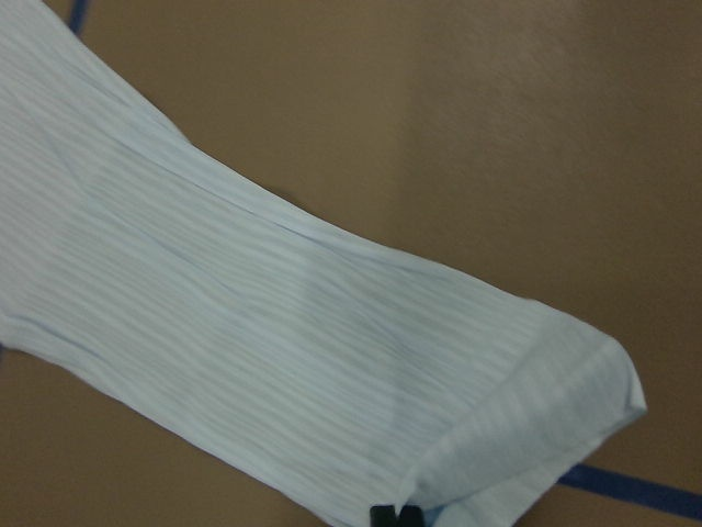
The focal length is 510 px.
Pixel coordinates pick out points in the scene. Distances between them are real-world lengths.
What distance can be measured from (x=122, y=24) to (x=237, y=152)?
98mm

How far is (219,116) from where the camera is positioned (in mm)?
249

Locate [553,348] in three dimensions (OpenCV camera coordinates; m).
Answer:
(0.081, 0.035, 0.205)

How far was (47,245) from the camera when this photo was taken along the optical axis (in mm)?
257

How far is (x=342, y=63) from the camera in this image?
24.1 centimetres

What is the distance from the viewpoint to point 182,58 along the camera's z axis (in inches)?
10.09

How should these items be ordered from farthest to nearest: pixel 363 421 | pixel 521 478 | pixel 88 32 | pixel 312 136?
pixel 88 32 → pixel 312 136 → pixel 363 421 → pixel 521 478

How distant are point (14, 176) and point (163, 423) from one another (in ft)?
0.502

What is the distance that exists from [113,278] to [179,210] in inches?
1.84

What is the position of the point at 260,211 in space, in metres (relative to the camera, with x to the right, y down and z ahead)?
(-0.043, -0.024, 0.237)

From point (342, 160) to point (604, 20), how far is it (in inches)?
5.13

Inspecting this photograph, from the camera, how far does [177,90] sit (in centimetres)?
25.5

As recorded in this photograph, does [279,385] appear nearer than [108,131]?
Yes

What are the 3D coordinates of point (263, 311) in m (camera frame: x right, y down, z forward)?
(-0.041, 0.023, 0.232)

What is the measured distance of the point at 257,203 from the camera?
23.8 cm

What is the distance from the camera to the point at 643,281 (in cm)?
20.6

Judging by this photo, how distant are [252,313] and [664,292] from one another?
0.572ft

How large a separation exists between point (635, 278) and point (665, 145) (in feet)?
0.189

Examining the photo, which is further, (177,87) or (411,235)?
(177,87)

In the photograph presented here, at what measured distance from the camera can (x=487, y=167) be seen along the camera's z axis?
8.78 inches

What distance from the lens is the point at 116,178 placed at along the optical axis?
10.03 inches

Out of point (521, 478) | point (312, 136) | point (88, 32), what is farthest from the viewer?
point (88, 32)
